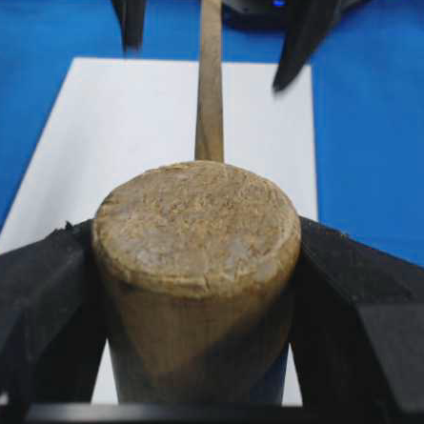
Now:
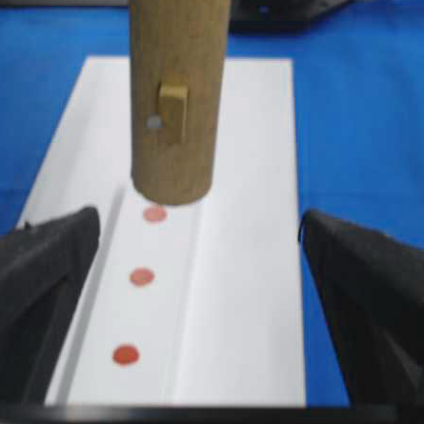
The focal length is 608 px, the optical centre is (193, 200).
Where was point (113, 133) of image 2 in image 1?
[103, 153]
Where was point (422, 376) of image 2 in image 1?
on the gripper
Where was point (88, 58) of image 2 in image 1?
[75, 57]
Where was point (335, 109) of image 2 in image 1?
[362, 125]
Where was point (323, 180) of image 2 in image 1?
[350, 217]
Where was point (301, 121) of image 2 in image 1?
[323, 140]
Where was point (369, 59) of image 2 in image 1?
[399, 63]
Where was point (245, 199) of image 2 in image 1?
hidden
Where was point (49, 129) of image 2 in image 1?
[28, 145]
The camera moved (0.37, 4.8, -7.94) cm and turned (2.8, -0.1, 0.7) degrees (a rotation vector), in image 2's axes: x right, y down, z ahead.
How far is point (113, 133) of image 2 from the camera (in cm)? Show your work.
Same point in image 1: (103, 153)
Lens distortion: small
Corrected for the turn = (103, 153) rotated by (-2.8, 0.1, -0.7) degrees = (104, 184)
Shift in y = 184 − 133 = 51 px
Pixels from centre = 184 − 200 = -16 px
Depth = (focal length × move down − pixels from centre × move ahead) / shift = (608 × 4.8 − (-16) × (-7.94)) / 51 = (2918.4 − 127.04) / 51 = 2791.36 / 51 = 54.7 cm
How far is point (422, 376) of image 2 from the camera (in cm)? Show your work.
Same point in image 1: it moves with the camera, so can't triangulate
Depth ≈ 9.3 cm
